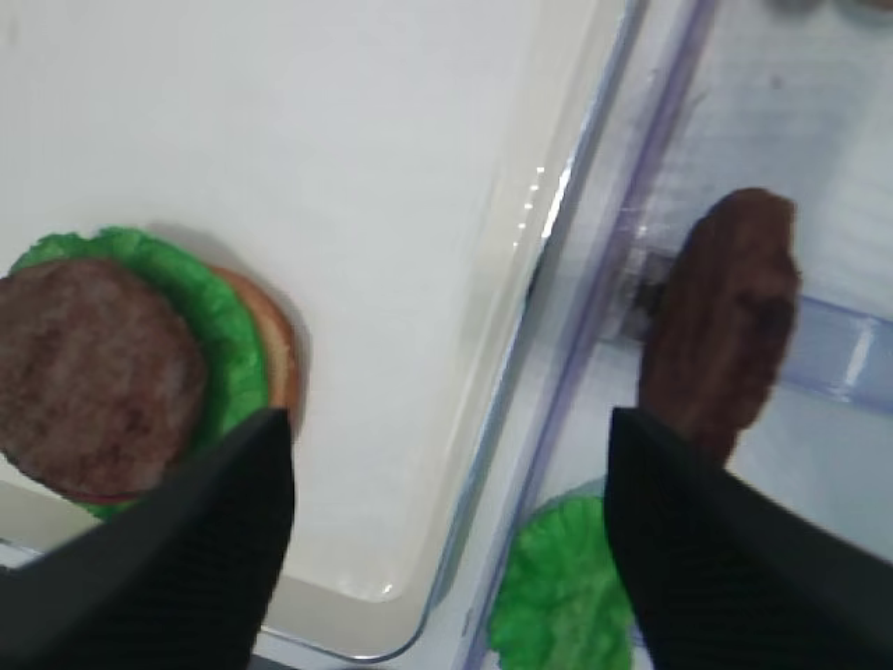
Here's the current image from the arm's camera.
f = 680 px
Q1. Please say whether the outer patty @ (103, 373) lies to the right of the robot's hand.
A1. No.

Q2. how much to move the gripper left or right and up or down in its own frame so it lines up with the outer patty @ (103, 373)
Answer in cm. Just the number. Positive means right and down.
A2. -12.4, 4.3

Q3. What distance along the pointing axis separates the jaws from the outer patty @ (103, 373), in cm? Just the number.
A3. 11.9

